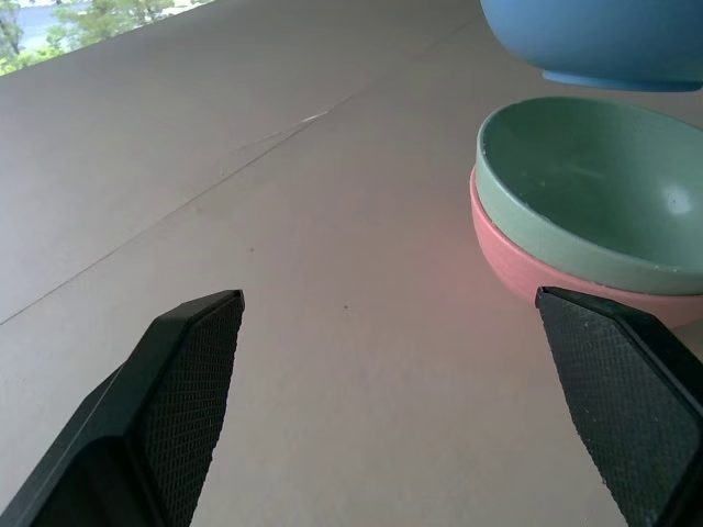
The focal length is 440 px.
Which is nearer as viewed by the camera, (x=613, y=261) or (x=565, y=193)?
(x=613, y=261)

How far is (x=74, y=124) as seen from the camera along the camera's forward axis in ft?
1.37

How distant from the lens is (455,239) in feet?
0.89

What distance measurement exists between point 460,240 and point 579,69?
0.12 meters

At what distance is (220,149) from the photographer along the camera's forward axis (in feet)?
1.20

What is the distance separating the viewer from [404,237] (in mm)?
275

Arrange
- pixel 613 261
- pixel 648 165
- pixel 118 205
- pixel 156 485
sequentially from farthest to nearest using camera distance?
pixel 118 205 > pixel 648 165 > pixel 613 261 > pixel 156 485

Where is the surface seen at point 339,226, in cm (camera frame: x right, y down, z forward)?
(-0.8, -2.6, 28.6)

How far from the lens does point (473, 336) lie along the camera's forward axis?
0.725 feet

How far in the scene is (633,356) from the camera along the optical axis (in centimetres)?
6.9

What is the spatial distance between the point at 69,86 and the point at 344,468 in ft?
1.71

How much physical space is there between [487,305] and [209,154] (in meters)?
0.26

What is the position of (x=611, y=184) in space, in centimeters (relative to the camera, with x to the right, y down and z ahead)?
(15.3, -4.8, 25.3)

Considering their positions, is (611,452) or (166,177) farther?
(166,177)

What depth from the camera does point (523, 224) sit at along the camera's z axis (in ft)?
0.59

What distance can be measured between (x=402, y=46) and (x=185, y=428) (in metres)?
0.52

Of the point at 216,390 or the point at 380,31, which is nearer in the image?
the point at 216,390

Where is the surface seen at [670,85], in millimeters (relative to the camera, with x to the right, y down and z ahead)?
(123, -70, 165)

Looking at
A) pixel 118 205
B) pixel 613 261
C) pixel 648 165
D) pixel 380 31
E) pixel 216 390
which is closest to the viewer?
pixel 216 390

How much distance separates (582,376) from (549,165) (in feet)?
0.68

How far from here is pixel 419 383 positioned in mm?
205

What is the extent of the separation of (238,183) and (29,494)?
0.965ft

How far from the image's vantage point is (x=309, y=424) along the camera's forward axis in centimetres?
19.5
